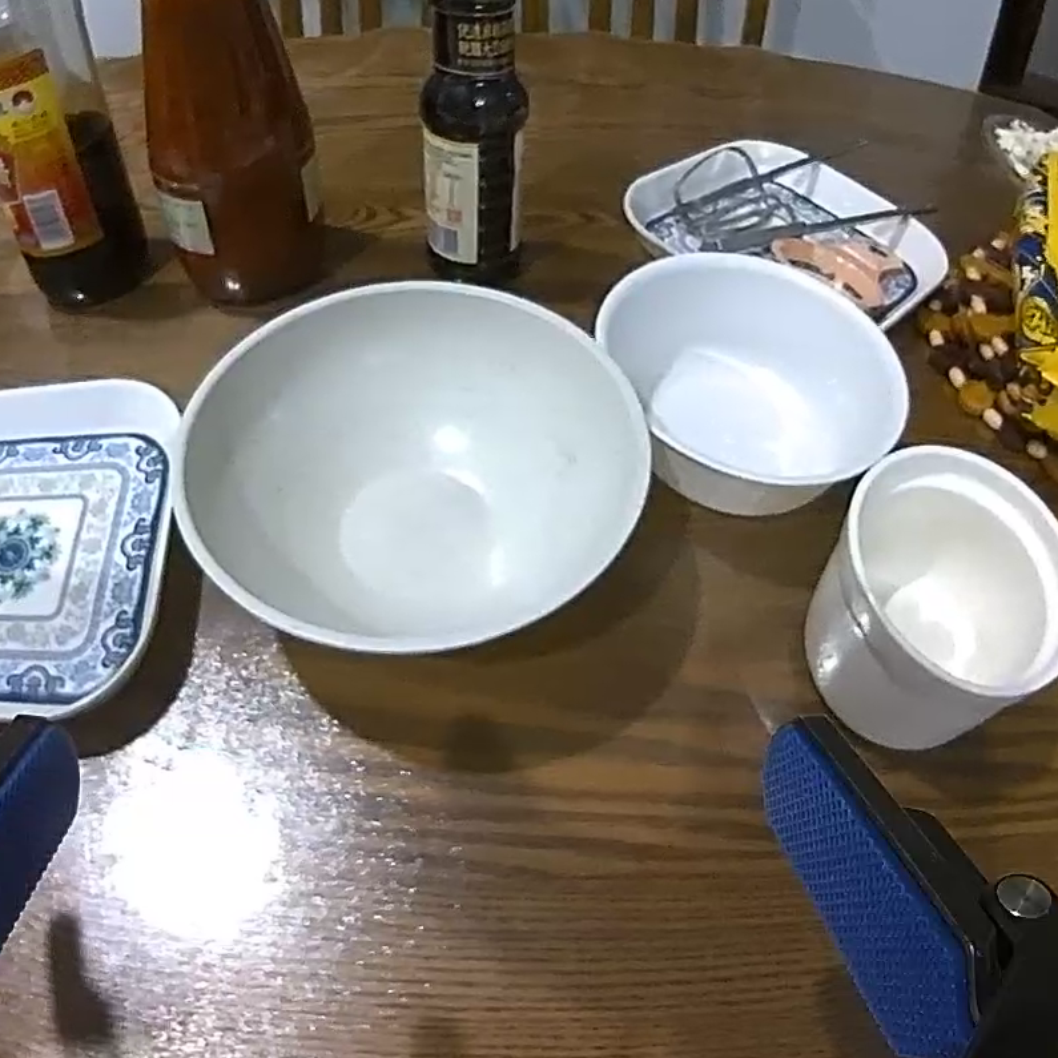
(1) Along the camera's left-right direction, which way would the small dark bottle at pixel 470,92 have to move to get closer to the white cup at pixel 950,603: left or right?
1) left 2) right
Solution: 2
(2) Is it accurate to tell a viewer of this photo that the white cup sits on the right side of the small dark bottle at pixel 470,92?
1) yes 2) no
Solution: 1
